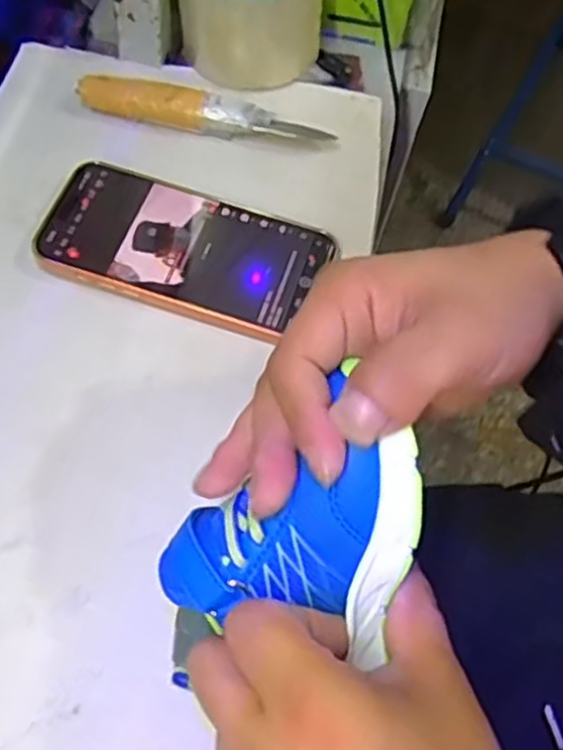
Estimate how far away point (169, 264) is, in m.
0.403
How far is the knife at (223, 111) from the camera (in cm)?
46.1
